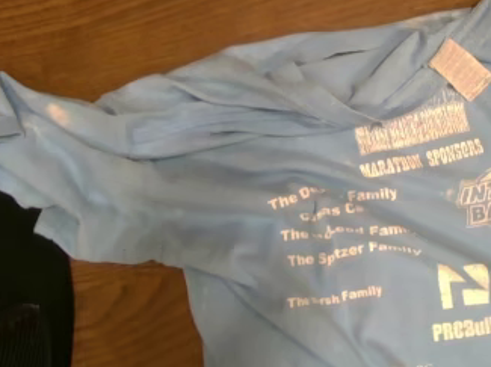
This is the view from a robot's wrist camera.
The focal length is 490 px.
After a vertical flip (top swapped with bottom), which half of the image would the part of the T-shirt near [381, 213] be in, right or left?
Right.
Where would you grab the T-shirt near [381, 213], its left or right side, to pull it in toward the middle of the image?
Left.
